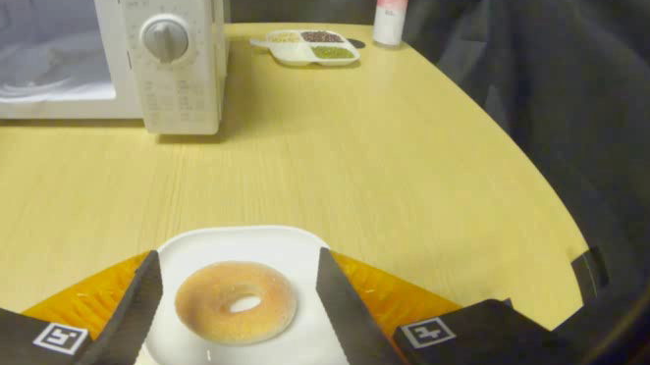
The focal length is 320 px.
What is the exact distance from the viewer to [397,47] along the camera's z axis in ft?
1.92

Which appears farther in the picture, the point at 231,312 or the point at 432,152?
the point at 432,152

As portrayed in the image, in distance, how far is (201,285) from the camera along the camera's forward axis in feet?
0.59

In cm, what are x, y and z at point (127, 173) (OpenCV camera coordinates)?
(-19.4, -0.4, 26.8)

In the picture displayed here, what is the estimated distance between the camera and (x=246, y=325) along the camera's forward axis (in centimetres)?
17.5

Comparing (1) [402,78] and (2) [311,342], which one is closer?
(2) [311,342]

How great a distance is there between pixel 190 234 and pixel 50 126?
27.9cm

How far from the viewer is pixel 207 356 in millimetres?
173

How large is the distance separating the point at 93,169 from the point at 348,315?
29.4 centimetres

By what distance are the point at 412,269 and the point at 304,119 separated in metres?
0.23

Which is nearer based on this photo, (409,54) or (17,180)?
(17,180)

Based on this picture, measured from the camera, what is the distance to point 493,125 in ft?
1.42

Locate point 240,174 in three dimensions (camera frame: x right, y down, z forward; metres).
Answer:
(-0.082, -0.008, 0.296)

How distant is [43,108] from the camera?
0.27m

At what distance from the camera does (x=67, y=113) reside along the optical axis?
0.934 feet

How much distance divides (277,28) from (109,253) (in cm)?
58.0

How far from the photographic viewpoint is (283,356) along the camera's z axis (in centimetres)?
18.3
